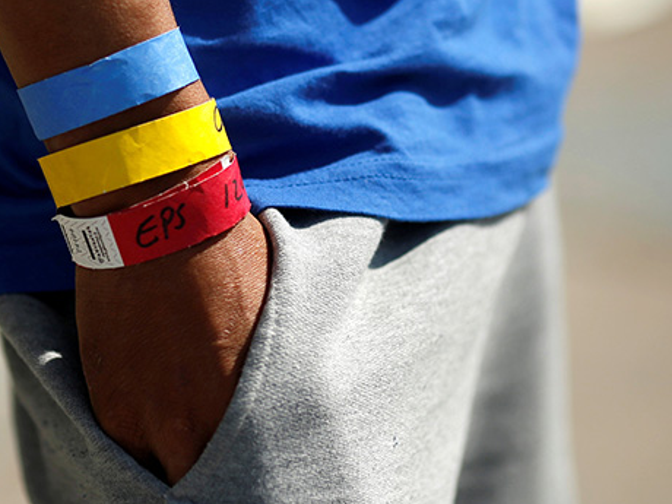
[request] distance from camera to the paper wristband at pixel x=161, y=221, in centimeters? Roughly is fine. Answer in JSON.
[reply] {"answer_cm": 49}
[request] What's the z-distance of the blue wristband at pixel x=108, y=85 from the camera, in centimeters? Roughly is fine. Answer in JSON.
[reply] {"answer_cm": 48}
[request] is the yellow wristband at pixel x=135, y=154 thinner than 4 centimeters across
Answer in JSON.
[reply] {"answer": true}
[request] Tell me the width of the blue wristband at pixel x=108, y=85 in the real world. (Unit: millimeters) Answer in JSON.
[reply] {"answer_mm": 19}
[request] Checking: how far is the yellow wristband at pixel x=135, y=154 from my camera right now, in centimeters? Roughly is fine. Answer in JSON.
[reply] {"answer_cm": 49}
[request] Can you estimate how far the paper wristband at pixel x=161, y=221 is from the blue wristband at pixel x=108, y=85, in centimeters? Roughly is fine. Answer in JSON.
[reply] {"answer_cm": 5}
